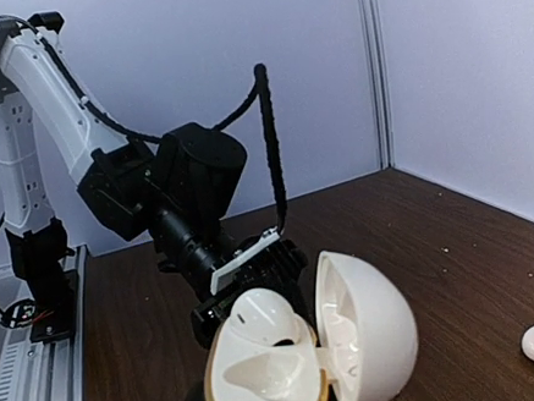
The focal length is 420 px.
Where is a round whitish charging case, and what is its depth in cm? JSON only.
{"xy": [265, 385], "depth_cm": 7.1}
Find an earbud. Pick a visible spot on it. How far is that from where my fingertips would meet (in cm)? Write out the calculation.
Where the fingertips would meet: pixel (263, 400), depth ~ 9.2 cm
Earbud: pixel (263, 318), depth ~ 8.9 cm
Ahead = object depth - fingertip depth = 8.9 - 9.2 = -0.3 cm
Right of the fingertips ~ 0.0 cm
Down from the fingertips ~ -2.3 cm
Straight-line distance = sqrt(ahead**2 + right**2 + down**2) = sqrt((-0.3)**2 + 0.0**2 + (-2.3)**2) = 2.3 cm
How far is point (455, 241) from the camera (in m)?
0.586
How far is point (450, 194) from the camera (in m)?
0.739
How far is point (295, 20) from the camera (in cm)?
83.7
